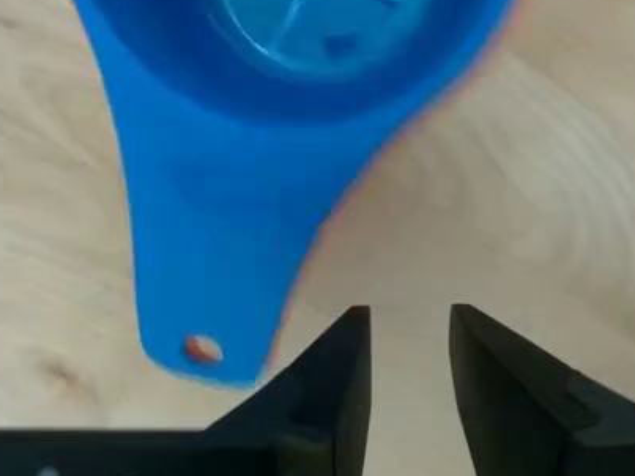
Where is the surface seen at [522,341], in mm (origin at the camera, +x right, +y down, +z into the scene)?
(34, 17, 83)

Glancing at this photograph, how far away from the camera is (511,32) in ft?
0.44

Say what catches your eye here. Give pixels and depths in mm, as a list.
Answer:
- blue measuring cup (295, 22): 133 mm

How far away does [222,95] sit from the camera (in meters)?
0.09

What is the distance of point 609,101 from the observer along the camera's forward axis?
0.447ft

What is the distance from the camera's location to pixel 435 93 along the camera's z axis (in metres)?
0.09

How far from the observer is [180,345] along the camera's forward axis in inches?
4.40

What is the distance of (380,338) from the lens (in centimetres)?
16.1

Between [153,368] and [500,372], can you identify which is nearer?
[500,372]

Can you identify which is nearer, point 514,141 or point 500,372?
point 500,372

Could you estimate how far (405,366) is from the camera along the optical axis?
163 mm

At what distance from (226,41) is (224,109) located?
0.161ft

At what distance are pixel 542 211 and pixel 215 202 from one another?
0.10 meters

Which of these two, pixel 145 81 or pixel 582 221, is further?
pixel 582 221

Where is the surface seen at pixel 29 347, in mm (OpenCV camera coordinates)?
(-92, 35, 171)

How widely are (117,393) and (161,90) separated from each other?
0.12m

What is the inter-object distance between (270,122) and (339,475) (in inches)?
2.28

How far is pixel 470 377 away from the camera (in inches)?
3.46
